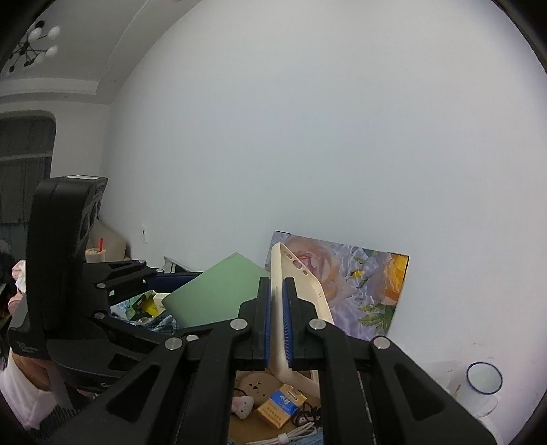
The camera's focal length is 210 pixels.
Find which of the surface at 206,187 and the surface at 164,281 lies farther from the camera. In terms of distance to the camera, between the surface at 206,187 and the surface at 164,281 the larger belongs to the surface at 206,187.
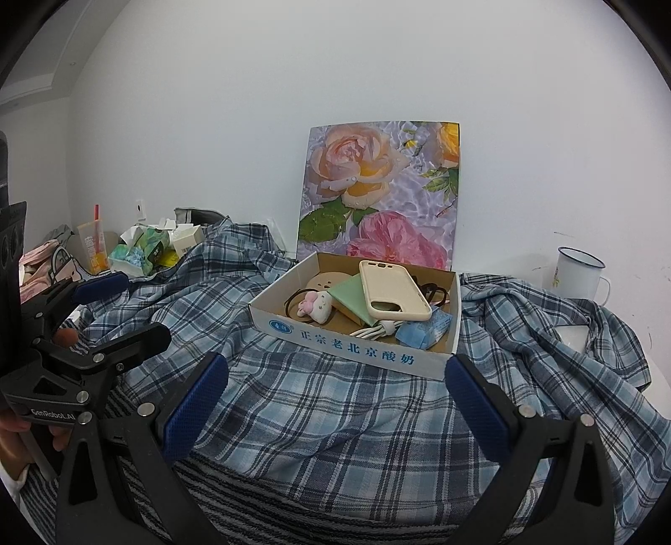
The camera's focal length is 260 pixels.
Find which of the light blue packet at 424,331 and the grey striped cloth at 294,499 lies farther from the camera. In terms of distance to the camera, between the light blue packet at 424,331 and the grey striped cloth at 294,499 the larger belongs to the light blue packet.
